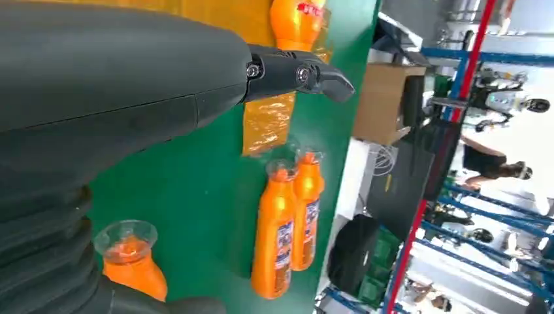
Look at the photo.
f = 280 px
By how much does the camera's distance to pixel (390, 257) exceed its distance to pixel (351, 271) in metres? Approximately 1.262 metres.
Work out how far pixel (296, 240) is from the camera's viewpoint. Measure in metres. Approximately 0.564 metres.
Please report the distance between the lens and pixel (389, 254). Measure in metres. Approximately 2.159 metres.
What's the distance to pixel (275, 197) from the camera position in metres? Approximately 0.483 metres.
